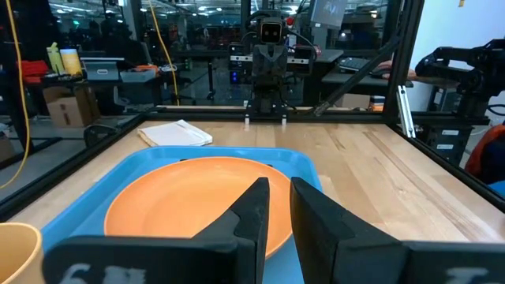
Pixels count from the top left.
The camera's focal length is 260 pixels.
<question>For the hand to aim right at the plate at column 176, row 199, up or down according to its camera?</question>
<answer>Looks like down.</answer>
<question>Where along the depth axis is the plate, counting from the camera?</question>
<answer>The depth is 15.5 in.</answer>
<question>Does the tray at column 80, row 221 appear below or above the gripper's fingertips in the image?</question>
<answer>The tray at column 80, row 221 appears below the gripper's fingertips in the image.</answer>
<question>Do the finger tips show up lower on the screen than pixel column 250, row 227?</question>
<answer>No.</answer>
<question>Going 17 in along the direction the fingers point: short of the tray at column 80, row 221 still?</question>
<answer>no</answer>
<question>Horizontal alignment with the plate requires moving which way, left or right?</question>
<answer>Easy: left.</answer>
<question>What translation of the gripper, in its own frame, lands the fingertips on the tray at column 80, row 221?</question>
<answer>It's 9.9 in to the left, 6.4 in down and 7.6 in forward in the gripper's frame.</answer>
